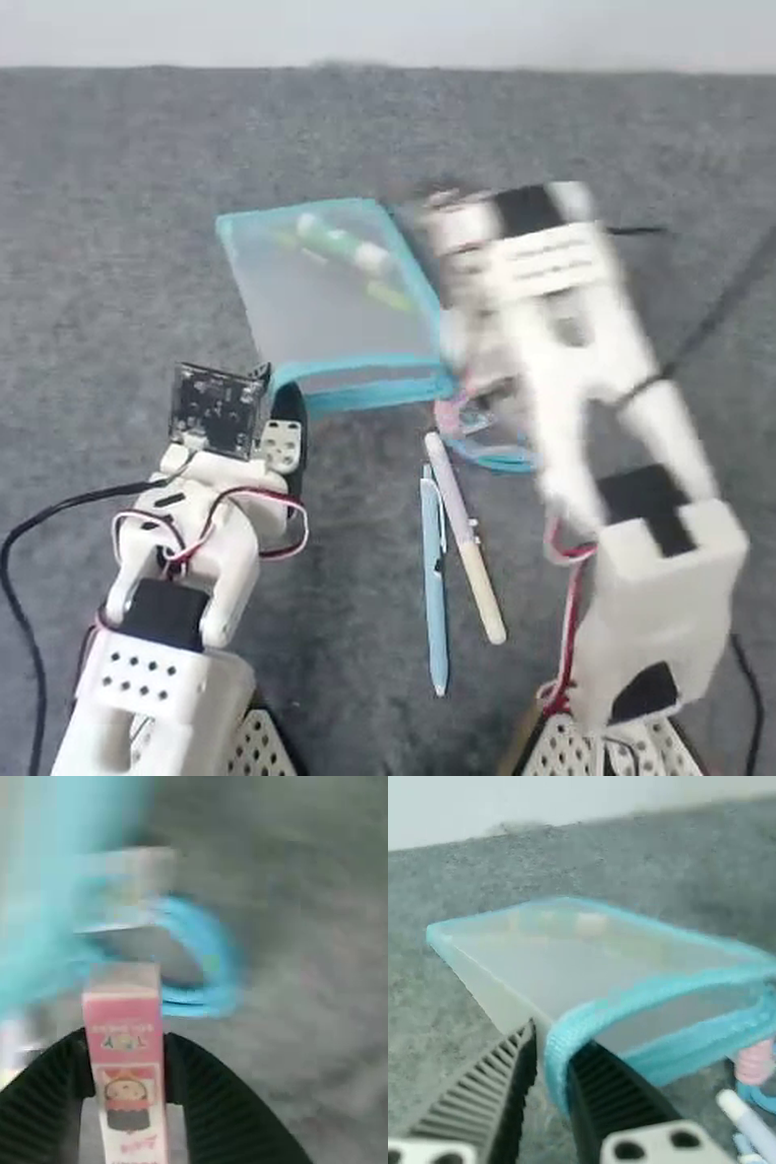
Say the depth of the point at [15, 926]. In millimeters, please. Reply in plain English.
176 mm.
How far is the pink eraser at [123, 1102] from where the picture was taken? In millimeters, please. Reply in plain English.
Roughly 124 mm.
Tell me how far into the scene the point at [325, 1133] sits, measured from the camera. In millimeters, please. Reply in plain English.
235 mm, roughly.
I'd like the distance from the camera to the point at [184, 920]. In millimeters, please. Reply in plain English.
Approximately 177 mm.
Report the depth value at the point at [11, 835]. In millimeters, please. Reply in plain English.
About 159 mm from the camera.
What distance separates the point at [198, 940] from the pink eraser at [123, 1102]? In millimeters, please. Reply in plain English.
roughly 78 mm
